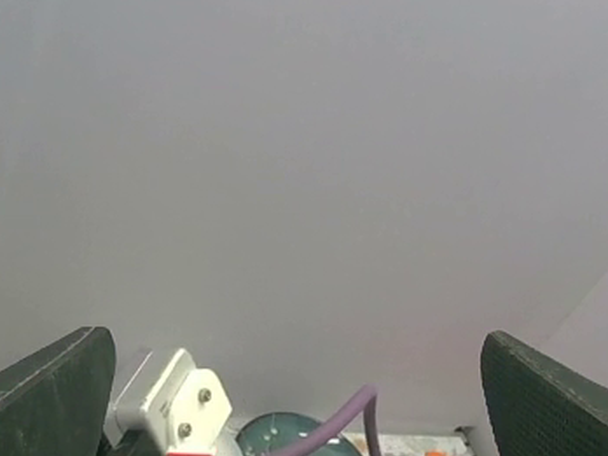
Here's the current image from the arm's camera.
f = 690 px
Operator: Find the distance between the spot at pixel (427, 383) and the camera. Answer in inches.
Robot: Looks like 41.9 inches.
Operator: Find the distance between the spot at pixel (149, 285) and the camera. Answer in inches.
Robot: Looks like 31.6 inches.
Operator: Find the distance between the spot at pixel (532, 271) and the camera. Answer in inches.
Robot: Looks like 38.3 inches.
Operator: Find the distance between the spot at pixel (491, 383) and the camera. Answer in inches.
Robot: Looks like 5.5 inches.
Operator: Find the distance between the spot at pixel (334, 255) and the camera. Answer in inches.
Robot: Looks like 33.7 inches.
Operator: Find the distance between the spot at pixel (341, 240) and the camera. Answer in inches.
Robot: Looks like 33.2 inches.
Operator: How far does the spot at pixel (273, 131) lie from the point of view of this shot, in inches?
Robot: Estimated at 28.6 inches.
